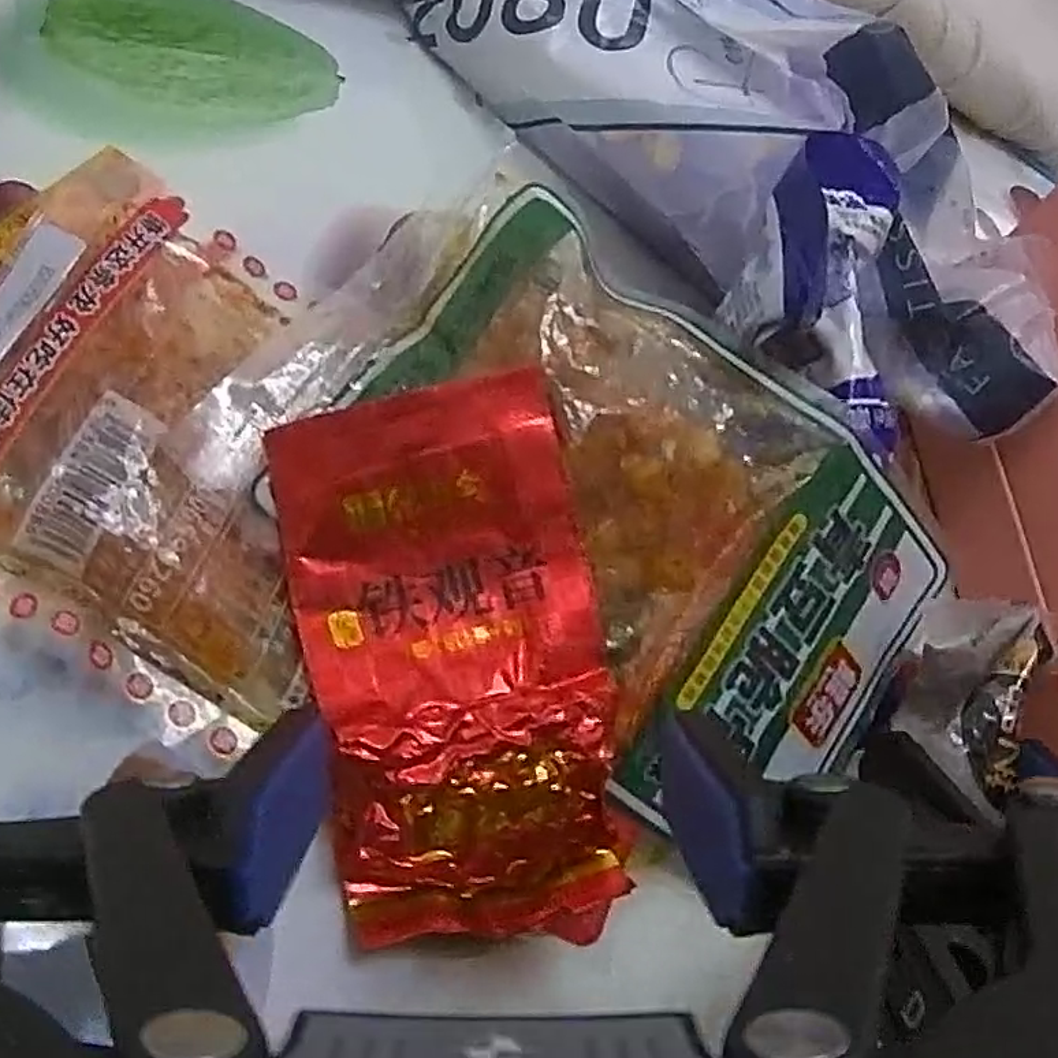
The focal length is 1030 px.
Prompt: I'd like to know the width of the red foil tea packet at (442, 591). A rough figure will do.
Response: roughly 0.05 m

Prompt: Work out how long the red foil tea packet at (442, 591) is. A rough figure will do.
Response: roughly 0.10 m

Prompt: What's the distance from my viewpoint to the red foil tea packet at (442, 591)? A rough figure will do.
Response: roughly 0.19 m

